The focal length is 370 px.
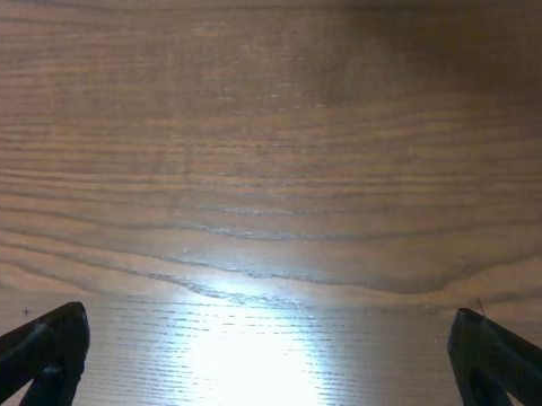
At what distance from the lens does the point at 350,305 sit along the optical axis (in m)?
0.246

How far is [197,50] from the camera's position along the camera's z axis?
9.60 inches

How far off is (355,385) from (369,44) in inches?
8.88

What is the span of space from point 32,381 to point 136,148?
19.7 cm

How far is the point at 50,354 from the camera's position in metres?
0.079

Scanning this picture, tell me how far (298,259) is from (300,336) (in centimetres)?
5.4

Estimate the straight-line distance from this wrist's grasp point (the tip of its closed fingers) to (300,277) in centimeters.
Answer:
15.6

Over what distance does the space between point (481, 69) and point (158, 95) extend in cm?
20.7

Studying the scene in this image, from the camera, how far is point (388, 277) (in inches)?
9.48

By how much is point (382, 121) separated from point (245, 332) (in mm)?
170

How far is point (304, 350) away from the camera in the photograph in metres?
0.253

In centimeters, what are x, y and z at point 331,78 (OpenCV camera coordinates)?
(3.9, -8.0, 23.4)

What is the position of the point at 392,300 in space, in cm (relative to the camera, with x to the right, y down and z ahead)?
(8.0, 6.4, 24.2)

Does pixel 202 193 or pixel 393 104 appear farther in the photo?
pixel 202 193

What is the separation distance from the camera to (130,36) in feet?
0.818

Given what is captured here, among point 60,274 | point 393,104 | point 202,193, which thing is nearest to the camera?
point 393,104

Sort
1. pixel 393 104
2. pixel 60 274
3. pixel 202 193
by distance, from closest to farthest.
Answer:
pixel 393 104
pixel 202 193
pixel 60 274

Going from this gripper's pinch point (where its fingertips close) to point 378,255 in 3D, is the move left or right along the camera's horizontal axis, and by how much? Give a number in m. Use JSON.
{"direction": "right", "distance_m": 0.071}

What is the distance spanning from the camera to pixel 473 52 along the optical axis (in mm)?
221

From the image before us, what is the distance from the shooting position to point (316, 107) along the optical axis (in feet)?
0.777

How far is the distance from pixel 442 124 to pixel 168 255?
202mm

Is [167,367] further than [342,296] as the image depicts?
Yes

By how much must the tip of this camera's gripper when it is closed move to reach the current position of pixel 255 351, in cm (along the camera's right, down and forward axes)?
(-1.0, 7.0, 16.3)

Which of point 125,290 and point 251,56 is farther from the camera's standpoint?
point 125,290

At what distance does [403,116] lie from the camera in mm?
230

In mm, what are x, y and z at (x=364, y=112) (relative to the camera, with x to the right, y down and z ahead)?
(59, -58, 233)

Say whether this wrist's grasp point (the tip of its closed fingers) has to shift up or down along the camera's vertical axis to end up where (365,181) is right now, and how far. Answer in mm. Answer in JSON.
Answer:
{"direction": "up", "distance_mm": 49}
